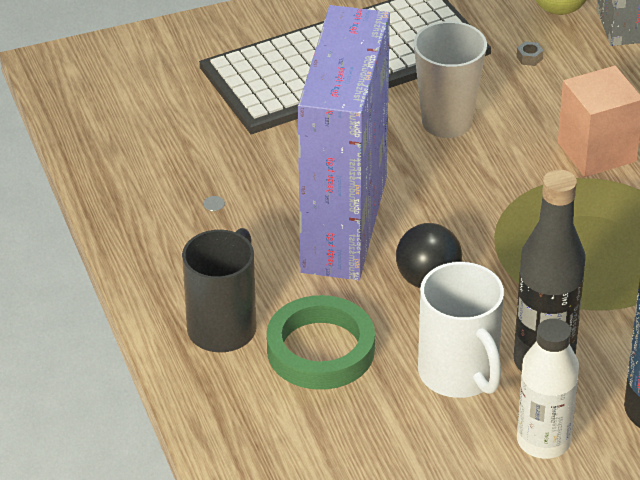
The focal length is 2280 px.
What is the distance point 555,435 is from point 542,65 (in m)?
0.586

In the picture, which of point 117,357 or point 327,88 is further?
point 117,357

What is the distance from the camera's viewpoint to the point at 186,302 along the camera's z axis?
2.218m

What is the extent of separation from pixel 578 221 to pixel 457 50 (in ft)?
0.787

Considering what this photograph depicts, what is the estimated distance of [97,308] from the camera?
3.335 metres

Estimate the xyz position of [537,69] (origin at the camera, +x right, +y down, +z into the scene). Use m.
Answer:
(0.243, -0.191, 2.553)

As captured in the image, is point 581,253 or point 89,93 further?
point 89,93

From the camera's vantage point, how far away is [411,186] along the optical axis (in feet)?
7.909

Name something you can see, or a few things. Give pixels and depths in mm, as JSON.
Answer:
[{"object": "mug", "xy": [460, 330], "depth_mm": 2126}]

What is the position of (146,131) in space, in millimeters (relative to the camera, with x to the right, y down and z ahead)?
(-188, -118, 2479)

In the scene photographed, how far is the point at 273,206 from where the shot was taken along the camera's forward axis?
2389 millimetres

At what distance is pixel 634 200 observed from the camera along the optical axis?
7.776 feet

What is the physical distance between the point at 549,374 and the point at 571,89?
43.6cm

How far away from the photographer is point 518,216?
2.354 metres

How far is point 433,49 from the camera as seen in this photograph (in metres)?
2.455

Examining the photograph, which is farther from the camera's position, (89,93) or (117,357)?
(117,357)

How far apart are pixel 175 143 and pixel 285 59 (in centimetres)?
17.3

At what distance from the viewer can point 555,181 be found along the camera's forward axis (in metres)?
2.067
